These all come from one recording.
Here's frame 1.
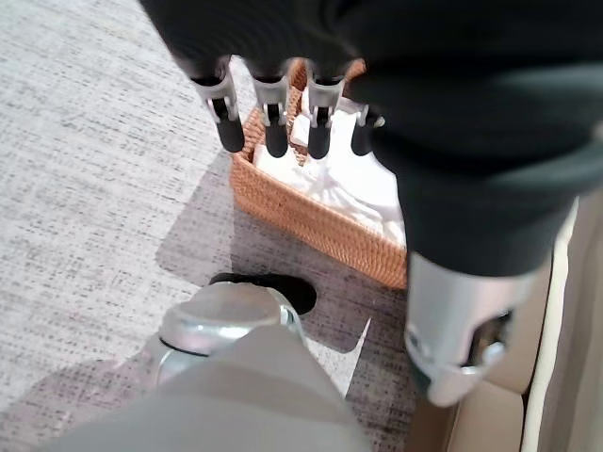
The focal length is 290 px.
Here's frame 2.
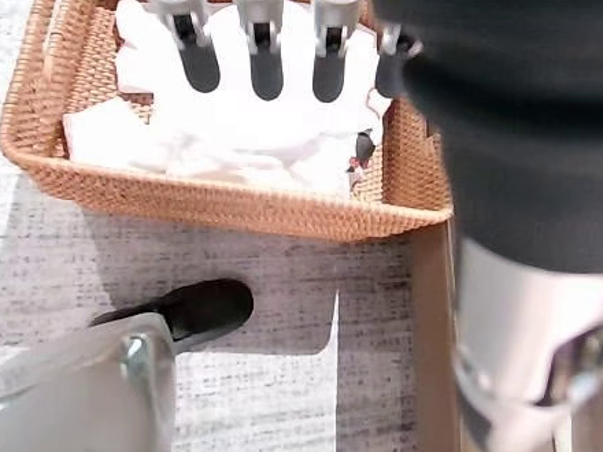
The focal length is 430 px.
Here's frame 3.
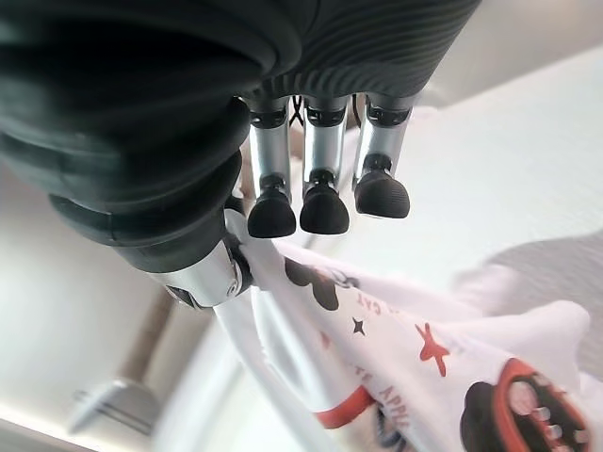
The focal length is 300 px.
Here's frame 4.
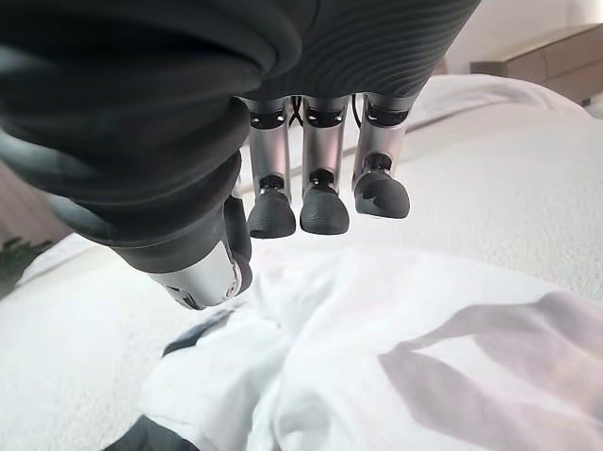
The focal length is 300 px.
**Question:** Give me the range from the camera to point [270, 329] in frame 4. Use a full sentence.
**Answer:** The distance between the lens and point [270, 329] in frame 4 is 32.2 cm.

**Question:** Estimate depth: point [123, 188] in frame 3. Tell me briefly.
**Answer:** Point [123, 188] in frame 3 is at a depth of 6.0 cm.

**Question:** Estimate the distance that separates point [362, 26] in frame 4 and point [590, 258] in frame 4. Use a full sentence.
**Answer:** Point [362, 26] in frame 4 and point [590, 258] in frame 4 are 30.2 cm apart.

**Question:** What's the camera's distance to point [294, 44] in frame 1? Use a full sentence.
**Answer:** Along the camera's viewing axis, point [294, 44] in frame 1 is 7.1 cm out.

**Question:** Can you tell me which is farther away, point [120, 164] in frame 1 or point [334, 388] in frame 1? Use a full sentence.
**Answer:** Ranking point [120, 164] in frame 1 and point [334, 388] in frame 1 by depth, the farther comes out as point [120, 164] in frame 1.

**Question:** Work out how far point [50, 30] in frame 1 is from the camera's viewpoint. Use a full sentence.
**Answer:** The estimated depth of point [50, 30] in frame 1 from the camera is 57.7 cm.

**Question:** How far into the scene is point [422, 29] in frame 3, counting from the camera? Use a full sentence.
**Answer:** Judging by eye, point [422, 29] in frame 3 is 7.0 cm from the camera.

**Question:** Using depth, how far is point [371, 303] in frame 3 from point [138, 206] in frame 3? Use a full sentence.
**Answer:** The segment joining point [371, 303] in frame 3 and point [138, 206] in frame 3 has a length of 11.8 cm.

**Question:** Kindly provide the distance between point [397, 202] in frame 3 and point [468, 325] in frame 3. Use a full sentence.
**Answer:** Point [468, 325] in frame 3 lies at a distance from point [397, 202] in frame 3 of about 12.4 cm.

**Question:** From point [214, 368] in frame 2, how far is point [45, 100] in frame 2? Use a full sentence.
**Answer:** The vector from point [214, 368] in frame 2 to point [45, 100] in frame 2 has a length of 35.8 cm.

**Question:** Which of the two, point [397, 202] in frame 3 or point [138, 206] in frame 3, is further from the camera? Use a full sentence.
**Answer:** Between point [138, 206] in frame 3 and point [397, 202] in frame 3, the one that lies farther from the camera is point [397, 202] in frame 3.

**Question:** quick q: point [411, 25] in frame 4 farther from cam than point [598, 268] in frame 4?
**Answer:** no

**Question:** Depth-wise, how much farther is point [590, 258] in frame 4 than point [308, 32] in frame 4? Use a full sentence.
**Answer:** Taking point [308, 32] in frame 4 as the reference, point [590, 258] in frame 4 is farther away by 17.6 cm.

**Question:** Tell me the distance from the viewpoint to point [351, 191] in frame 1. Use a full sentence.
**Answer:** The distance from the camera to point [351, 191] in frame 1 is 40.9 cm.

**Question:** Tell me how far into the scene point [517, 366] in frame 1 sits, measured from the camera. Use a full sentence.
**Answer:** The distance between the lens and point [517, 366] in frame 1 is 36.2 cm.

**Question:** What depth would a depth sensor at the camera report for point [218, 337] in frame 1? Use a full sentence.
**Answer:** The camera is separated from point [218, 337] in frame 1 by 18.4 cm.

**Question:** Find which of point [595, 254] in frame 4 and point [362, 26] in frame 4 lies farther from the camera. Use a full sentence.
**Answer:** When point [595, 254] in frame 4 and point [362, 26] in frame 4 are compared by camera distance, the farther is point [595, 254] in frame 4.

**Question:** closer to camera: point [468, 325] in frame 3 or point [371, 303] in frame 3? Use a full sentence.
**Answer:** Of point [468, 325] in frame 3 and point [371, 303] in frame 3, nearest the camera position is point [371, 303] in frame 3.

